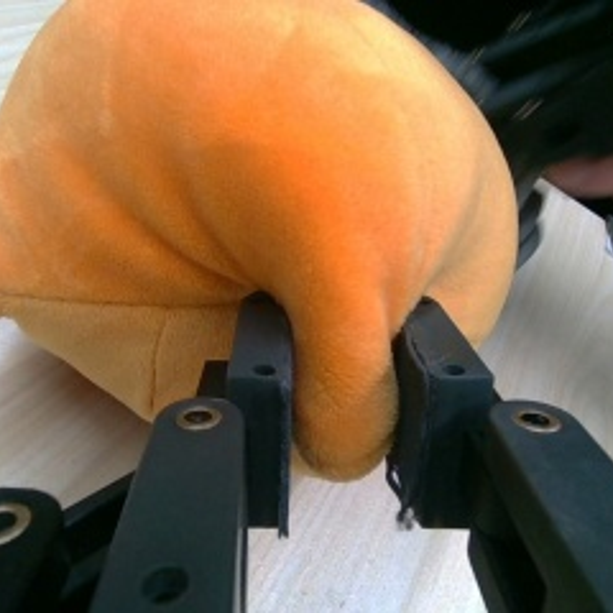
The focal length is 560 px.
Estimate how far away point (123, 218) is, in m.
0.090
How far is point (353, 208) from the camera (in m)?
0.077
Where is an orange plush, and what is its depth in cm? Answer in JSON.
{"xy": [259, 167], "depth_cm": 7.7}
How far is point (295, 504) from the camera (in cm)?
15.9
